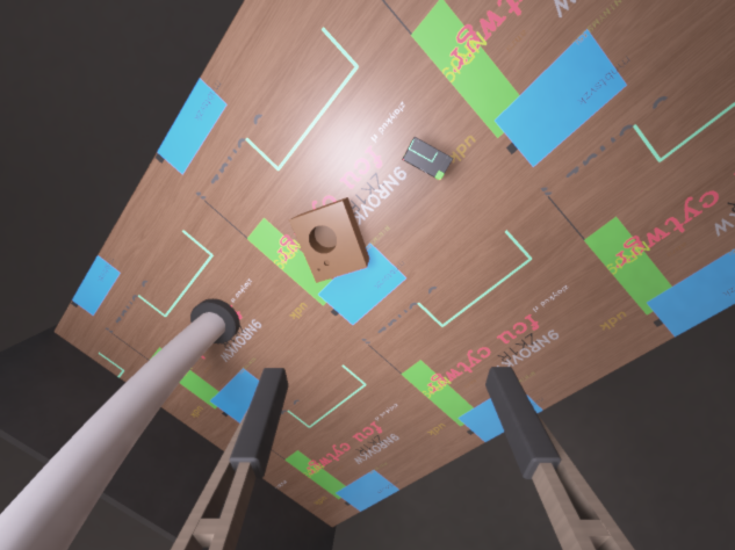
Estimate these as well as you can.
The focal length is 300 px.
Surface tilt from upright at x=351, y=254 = 90°
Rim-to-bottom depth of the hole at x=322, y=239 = 35 mm
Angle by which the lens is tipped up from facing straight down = 22°
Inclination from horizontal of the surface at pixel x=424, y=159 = 0°
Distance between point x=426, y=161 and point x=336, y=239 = 191 mm
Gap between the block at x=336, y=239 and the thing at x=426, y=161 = 98 mm
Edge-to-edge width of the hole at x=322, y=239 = 44 mm
